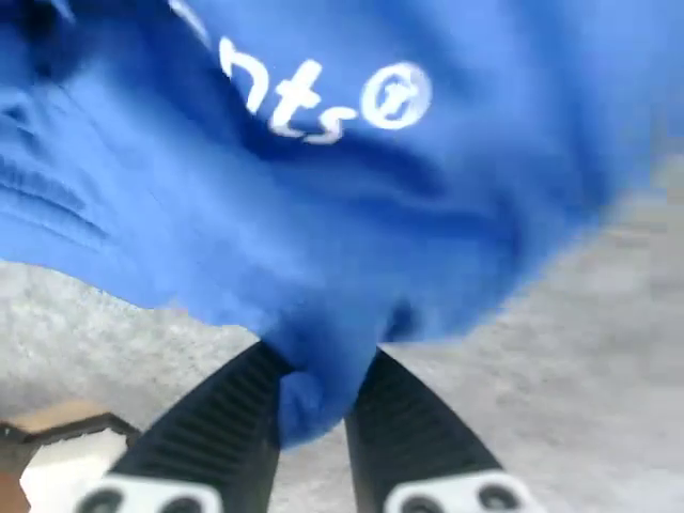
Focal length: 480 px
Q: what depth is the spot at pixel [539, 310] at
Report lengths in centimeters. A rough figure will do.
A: 18
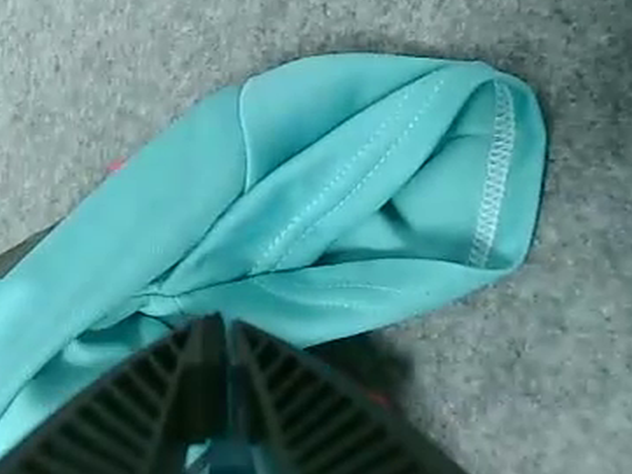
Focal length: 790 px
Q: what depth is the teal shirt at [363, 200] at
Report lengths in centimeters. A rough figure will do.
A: 21
